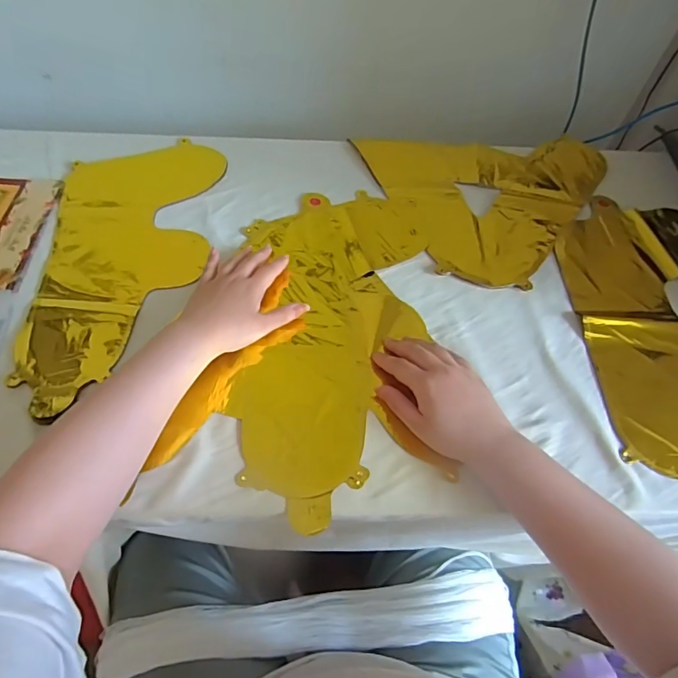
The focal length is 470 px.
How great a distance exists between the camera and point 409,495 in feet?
1.46

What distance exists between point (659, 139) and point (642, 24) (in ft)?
0.62

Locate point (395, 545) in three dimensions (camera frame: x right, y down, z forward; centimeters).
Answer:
(6.6, 24.1, 54.2)

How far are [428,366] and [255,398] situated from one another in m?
0.18

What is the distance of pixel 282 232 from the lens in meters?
0.61

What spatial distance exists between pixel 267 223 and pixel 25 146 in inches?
15.82

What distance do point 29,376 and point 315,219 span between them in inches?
15.14

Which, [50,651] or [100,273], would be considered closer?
[50,651]

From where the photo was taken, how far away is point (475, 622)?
56.3cm

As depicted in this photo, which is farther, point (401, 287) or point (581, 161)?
point (581, 161)

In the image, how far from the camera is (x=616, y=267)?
2.022ft

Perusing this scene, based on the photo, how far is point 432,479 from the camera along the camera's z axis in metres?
0.45

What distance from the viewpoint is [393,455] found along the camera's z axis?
46.1 centimetres

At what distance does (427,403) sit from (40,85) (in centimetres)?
100.1

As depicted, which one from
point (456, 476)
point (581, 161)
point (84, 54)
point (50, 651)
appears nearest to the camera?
point (50, 651)

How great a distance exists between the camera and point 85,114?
1.00m

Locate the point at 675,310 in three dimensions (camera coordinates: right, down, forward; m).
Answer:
(0.417, -0.035, 0.582)

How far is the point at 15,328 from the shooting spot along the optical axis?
1.652 ft

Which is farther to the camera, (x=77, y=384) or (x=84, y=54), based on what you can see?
(x=84, y=54)

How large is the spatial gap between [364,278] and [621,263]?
344 mm

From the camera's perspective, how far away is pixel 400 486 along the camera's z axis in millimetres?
448

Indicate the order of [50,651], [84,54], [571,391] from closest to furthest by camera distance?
1. [50,651]
2. [571,391]
3. [84,54]

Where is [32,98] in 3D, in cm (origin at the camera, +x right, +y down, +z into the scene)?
(-61.0, -47.8, 91.9)
